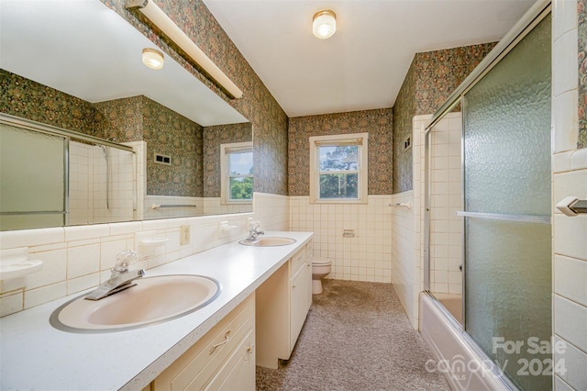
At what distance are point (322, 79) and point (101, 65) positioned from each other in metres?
1.99

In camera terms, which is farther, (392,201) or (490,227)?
(392,201)

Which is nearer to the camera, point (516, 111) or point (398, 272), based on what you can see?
point (516, 111)

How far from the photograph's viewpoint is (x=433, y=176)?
2.01 m

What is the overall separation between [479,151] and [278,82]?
1.98 metres

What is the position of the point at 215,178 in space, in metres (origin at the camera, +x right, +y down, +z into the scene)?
(-0.58, -0.13, 1.64)

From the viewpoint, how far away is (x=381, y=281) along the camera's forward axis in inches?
120

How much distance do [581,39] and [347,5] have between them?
4.20ft

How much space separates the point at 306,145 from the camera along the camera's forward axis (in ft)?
11.1

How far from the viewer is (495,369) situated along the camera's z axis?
3.44 ft

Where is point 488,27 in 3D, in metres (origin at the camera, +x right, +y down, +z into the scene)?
(1.48, -1.27, 1.68)

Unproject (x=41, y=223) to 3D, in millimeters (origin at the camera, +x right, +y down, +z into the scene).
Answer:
(-795, 88, 699)

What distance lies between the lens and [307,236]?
6.88 ft

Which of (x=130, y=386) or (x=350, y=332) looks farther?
(x=350, y=332)

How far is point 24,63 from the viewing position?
662 millimetres

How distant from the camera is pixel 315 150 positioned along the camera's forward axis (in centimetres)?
337

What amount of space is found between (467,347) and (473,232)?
0.64 metres

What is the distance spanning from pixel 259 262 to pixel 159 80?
3.53 ft

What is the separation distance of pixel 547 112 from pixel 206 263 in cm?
162

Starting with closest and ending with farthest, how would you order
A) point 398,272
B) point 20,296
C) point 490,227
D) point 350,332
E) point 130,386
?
point 130,386 → point 20,296 → point 490,227 → point 350,332 → point 398,272

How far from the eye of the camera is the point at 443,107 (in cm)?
164

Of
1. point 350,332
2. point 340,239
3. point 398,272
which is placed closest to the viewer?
point 350,332

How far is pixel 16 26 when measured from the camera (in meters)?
0.67
